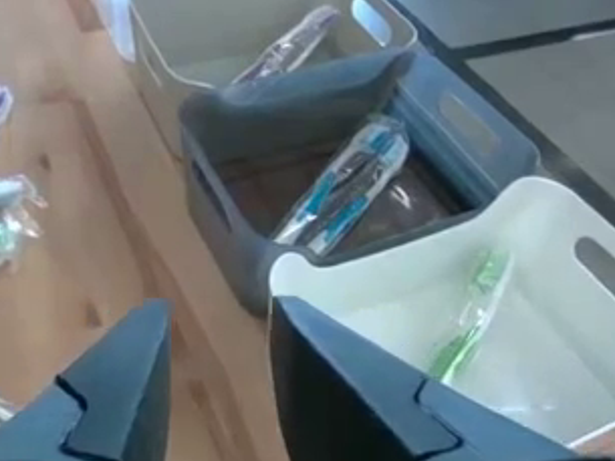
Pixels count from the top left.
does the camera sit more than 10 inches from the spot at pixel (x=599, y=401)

yes

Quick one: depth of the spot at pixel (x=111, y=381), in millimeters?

about 71 millimeters

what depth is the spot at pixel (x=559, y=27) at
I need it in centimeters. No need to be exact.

about 236 centimeters

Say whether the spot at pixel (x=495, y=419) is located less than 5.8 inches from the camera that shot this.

yes

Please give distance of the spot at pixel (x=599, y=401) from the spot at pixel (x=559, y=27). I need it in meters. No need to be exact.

about 2.19 meters

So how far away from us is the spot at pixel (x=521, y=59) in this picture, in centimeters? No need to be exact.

about 220 centimeters

